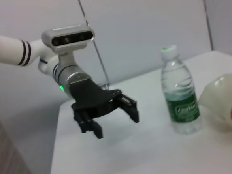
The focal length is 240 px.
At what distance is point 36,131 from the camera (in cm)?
90.9

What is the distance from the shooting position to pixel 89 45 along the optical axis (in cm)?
84.0

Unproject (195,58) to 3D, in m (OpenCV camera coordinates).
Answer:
(0.288, -0.104, 0.874)

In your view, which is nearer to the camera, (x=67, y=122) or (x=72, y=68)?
(x=72, y=68)

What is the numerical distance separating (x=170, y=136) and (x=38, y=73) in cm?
53.0

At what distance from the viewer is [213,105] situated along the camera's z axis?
475 millimetres

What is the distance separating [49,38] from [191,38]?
608 millimetres

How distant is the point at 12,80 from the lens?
2.712 ft

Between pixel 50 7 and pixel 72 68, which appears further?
pixel 50 7

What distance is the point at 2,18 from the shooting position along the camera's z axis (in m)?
0.767

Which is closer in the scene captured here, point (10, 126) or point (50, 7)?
point (50, 7)

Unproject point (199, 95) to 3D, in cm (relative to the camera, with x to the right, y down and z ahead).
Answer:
(21.2, 2.2, 61.1)

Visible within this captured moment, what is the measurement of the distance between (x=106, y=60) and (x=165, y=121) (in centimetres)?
39.4

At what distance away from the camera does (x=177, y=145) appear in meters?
0.456

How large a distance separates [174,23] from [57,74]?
0.528 metres

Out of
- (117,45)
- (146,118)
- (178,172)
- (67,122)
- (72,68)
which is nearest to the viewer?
(178,172)

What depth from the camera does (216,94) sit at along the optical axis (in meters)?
0.519

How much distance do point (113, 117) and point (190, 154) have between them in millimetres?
265

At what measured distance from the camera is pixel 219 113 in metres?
0.459

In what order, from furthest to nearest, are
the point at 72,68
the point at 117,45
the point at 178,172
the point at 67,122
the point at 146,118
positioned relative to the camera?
the point at 117,45 > the point at 67,122 > the point at 146,118 > the point at 72,68 > the point at 178,172

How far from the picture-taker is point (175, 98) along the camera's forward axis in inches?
17.67

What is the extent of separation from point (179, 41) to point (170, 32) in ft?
0.148

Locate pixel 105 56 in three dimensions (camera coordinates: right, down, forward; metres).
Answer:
(-0.037, -0.110, 0.858)
